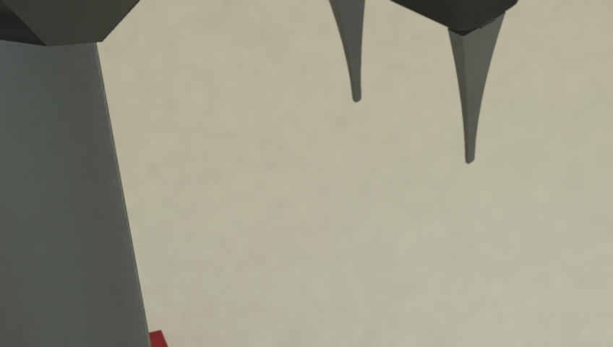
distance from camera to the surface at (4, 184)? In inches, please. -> 10.0
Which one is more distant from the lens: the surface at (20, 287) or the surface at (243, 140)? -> surface at (243, 140)
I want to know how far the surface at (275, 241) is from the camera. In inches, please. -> 35.6
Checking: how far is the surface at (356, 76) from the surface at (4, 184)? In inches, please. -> 22.4
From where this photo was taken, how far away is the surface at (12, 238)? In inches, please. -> 10.3
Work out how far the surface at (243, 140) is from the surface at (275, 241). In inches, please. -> 5.4
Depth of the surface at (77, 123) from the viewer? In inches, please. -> 10.4
